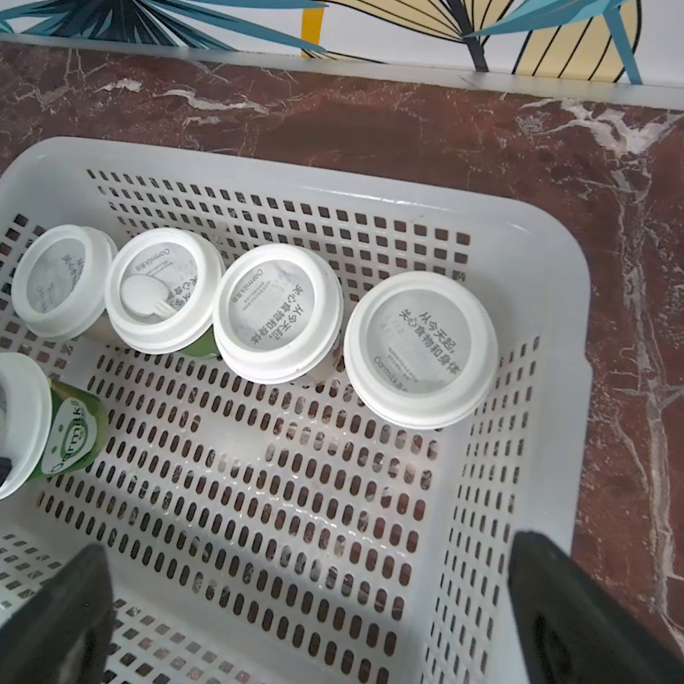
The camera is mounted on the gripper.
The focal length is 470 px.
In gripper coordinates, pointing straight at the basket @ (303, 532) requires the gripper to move down.
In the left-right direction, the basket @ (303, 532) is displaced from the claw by 0.5 cm to the left.
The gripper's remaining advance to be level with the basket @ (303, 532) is 12.6 cm.
